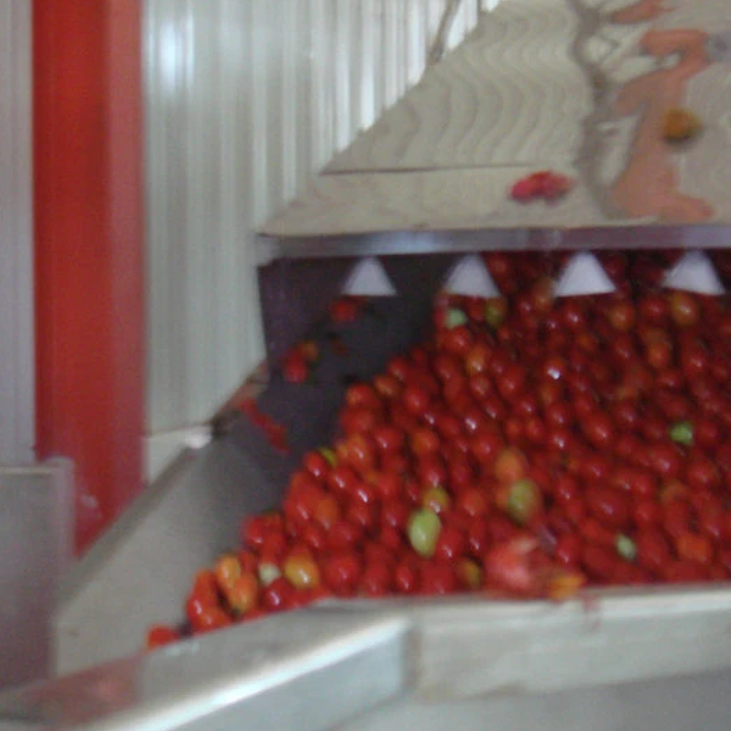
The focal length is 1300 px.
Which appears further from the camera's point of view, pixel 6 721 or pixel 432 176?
pixel 432 176

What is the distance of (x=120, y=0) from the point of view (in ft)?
14.3

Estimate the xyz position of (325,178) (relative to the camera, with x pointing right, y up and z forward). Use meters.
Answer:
(-0.08, 0.38, 2.64)

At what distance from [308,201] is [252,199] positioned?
9.26 ft

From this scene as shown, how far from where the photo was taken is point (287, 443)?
287 centimetres

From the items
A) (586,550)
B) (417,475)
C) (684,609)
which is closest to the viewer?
(684,609)

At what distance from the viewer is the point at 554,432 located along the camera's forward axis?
105 inches

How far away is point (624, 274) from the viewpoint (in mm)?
3053

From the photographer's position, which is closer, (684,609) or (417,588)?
(684,609)

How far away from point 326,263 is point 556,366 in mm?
587

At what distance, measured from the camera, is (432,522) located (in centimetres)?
249

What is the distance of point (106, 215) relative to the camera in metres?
4.32

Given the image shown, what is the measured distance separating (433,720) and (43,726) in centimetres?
47

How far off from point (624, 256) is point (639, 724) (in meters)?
1.79

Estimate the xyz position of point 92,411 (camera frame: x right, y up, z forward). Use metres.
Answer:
(-0.91, -0.15, 4.43)

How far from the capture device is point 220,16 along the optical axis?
5.03m

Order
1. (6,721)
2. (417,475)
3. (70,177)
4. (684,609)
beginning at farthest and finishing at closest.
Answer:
1. (70,177)
2. (417,475)
3. (684,609)
4. (6,721)

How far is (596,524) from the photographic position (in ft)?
7.72

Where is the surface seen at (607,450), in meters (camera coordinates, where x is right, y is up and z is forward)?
(0.49, -0.17, 2.59)

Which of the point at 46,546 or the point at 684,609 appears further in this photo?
the point at 46,546

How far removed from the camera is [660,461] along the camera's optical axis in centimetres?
247

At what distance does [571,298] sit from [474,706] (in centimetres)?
171

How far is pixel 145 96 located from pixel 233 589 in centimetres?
260
